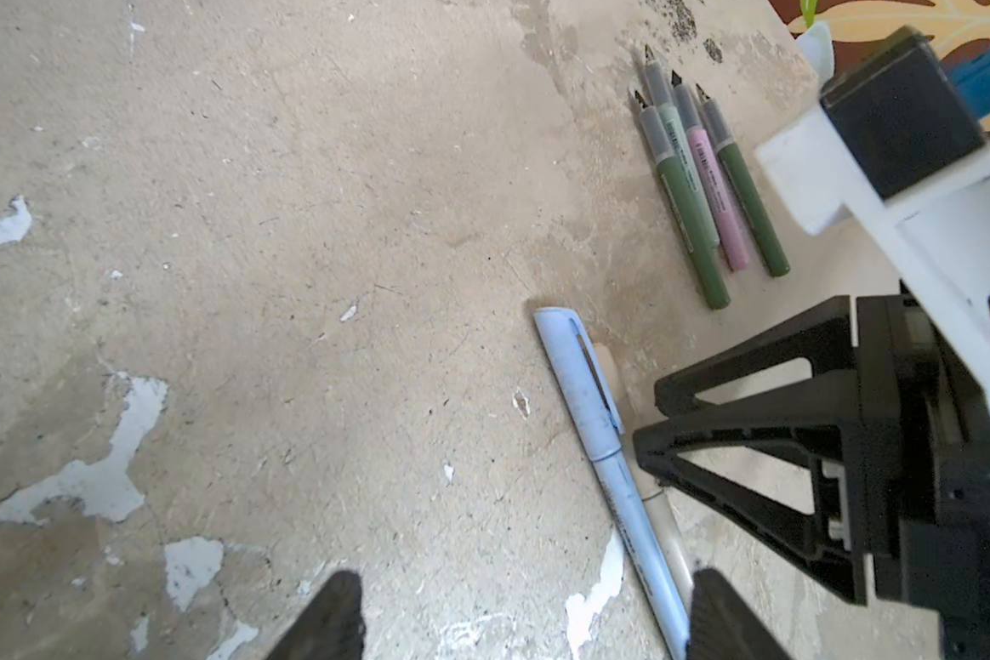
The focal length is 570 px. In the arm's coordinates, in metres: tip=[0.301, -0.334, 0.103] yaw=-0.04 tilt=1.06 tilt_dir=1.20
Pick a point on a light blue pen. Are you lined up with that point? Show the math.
Light blue pen: at (567, 345)
Where the gripper would land, going straight down: (360, 619)
Error right in the picture: about 0.065 m
Error up in the picture: about 0.087 m
Picture right, in the arm's axes = (cos(yaw), sin(yaw)) = (cos(-0.04), sin(-0.04)) = (0.999, -0.040)
Picture up, in the arm's axes = (-sin(yaw), cos(yaw)) = (0.040, 0.999)
Move = error right * picture right + error up * picture up = 0.065 * (0.999, -0.040) + 0.087 * (0.040, 0.999) = (0.068, 0.084) m
New position = tip + move = (0.301, -0.334) + (0.068, 0.084) = (0.369, -0.250) m
Distance to move = sqrt(0.068^2 + 0.084^2) = 0.108 m
Lined up (within 0.02 m)? 0.108 >= 0.02, so no
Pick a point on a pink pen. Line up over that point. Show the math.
Pink pen: at (714, 186)
Where the gripper would land, going straight down: (360, 619)
Error right in the picture: about 0.170 m
Error up in the picture: about 0.200 m
Picture right, in the arm's axes = (cos(yaw), sin(yaw)) = (cos(-0.04), sin(-0.04)) = (0.999, -0.040)
Picture up, in the arm's axes = (-sin(yaw), cos(yaw)) = (0.040, 0.999)
Move = error right * picture right + error up * picture up = 0.170 * (0.999, -0.040) + 0.200 * (0.040, 0.999) = (0.178, 0.193) m
New position = tip + move = (0.301, -0.334) + (0.178, 0.193) = (0.479, -0.141) m
Distance to move = sqrt(0.178^2 + 0.193^2) = 0.263 m
Already lined up (within 0.02 m)? 0.263 >= 0.02, so no
